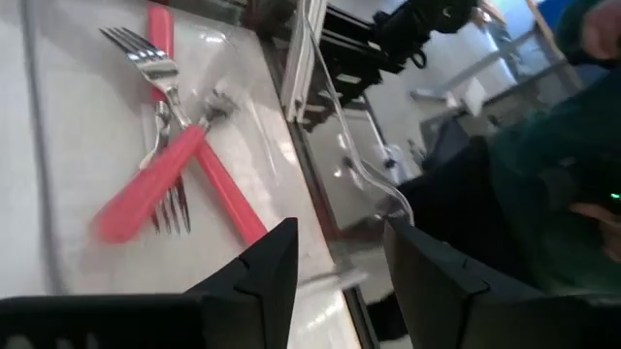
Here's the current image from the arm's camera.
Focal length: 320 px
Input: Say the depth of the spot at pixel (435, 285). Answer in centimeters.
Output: 7.1
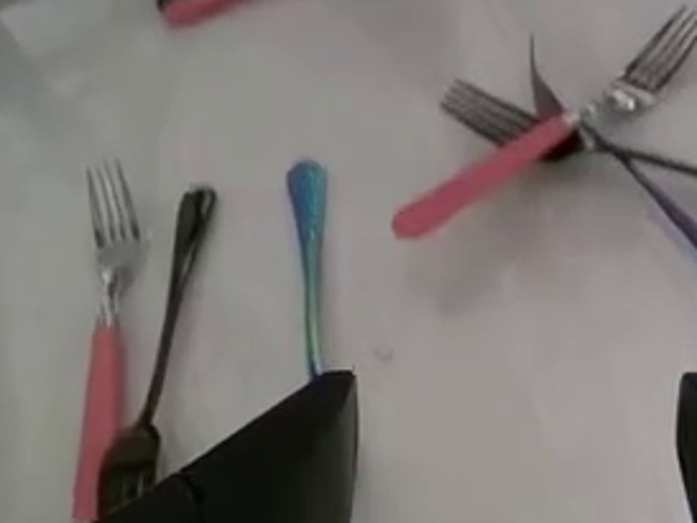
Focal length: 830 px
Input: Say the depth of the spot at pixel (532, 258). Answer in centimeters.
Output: 36.8
